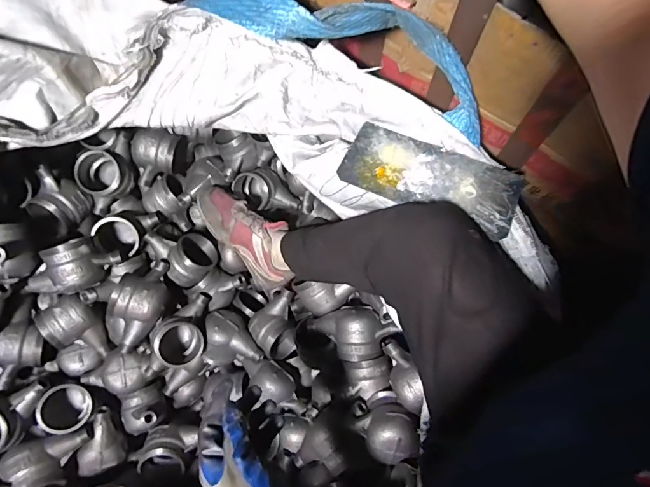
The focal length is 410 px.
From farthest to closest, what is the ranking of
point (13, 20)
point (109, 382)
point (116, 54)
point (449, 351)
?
point (109, 382)
point (116, 54)
point (13, 20)
point (449, 351)

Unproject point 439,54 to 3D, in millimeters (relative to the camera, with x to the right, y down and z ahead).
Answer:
(142, -236, 505)

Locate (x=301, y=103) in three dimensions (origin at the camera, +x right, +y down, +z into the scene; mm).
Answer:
(-34, -203, 588)

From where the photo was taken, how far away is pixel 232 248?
2.516 feet

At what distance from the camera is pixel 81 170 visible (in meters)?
0.724

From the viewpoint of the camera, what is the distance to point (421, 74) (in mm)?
600

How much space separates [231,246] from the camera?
0.763 m

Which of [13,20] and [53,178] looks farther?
[53,178]

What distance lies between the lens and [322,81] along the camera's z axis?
0.572m

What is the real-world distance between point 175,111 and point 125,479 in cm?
62.4

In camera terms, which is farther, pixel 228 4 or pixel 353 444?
pixel 353 444

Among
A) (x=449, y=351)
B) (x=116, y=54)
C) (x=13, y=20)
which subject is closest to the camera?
(x=449, y=351)

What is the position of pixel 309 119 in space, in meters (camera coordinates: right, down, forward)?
(-0.022, -0.178, 0.585)

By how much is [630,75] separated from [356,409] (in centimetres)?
54.2

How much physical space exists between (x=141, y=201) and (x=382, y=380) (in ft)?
1.881

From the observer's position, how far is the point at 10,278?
0.653 m

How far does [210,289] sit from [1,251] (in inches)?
12.74

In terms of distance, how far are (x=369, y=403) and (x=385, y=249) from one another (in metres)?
0.300

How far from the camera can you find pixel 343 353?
68.4 centimetres

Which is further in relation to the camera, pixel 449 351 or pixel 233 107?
pixel 233 107

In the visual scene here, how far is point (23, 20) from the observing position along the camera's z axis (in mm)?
536

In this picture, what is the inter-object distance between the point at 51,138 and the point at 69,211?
7.92 inches

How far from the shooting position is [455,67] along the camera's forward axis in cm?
51.5
